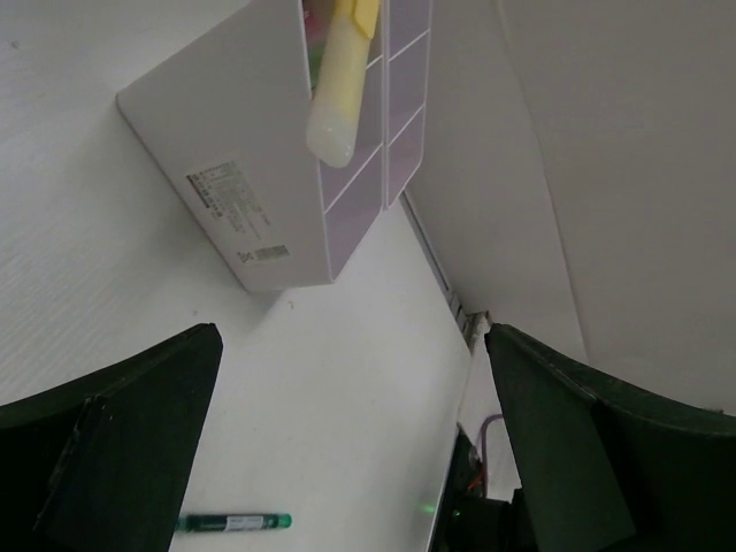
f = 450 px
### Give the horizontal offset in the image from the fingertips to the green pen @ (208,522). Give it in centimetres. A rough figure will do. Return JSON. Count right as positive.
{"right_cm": -9}

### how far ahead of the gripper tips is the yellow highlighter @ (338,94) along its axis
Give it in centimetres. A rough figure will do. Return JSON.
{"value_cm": 10}

